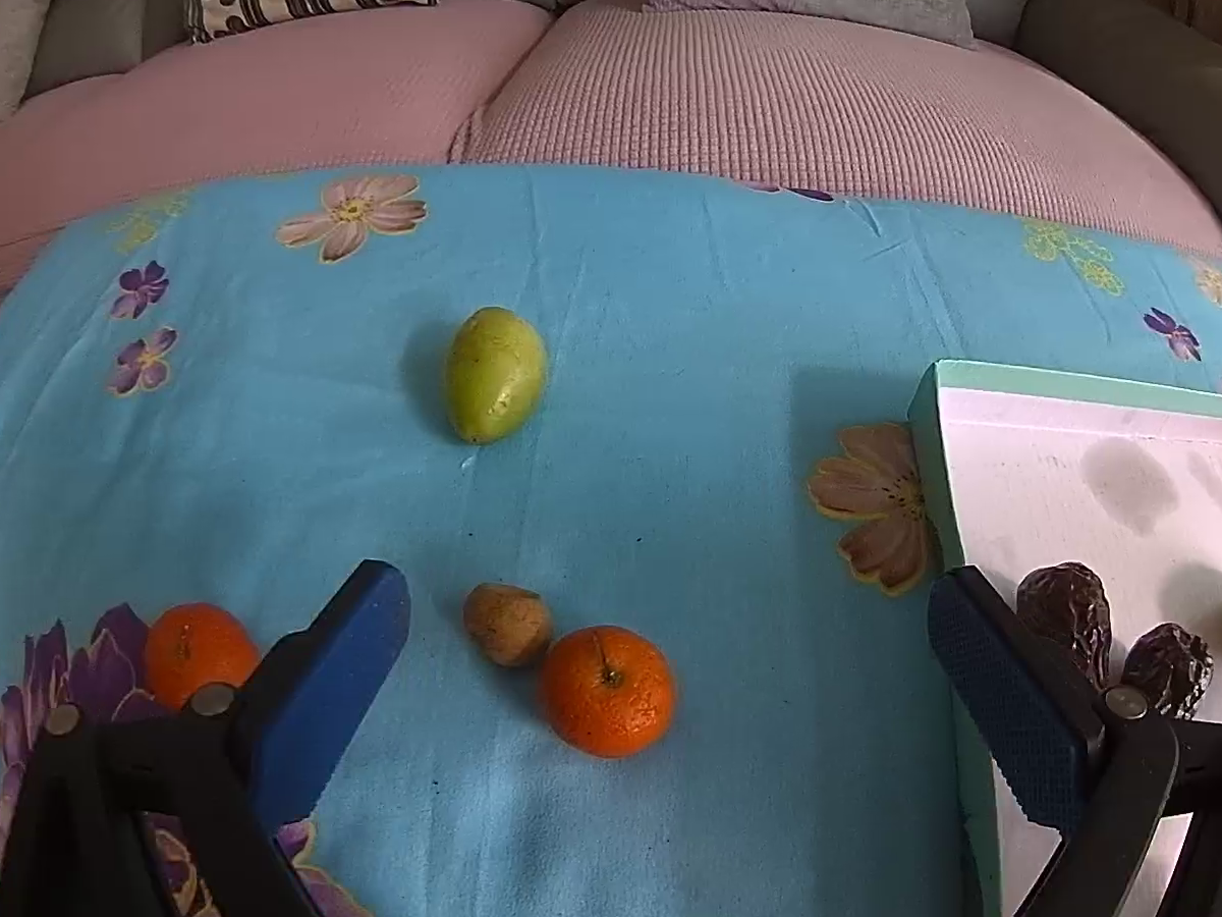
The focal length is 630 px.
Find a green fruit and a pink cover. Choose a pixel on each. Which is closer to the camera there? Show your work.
Green fruit: pixel (497, 357), depth ≈ 20.6 cm
Pink cover: pixel (774, 99), depth ≈ 43.0 cm
Depths: 20.6 < 43.0
Closer to the camera: green fruit
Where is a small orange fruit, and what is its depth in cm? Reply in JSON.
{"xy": [604, 679], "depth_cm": 13.9}
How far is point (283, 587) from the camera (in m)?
0.167
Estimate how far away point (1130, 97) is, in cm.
55.0
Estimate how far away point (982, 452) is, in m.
0.218
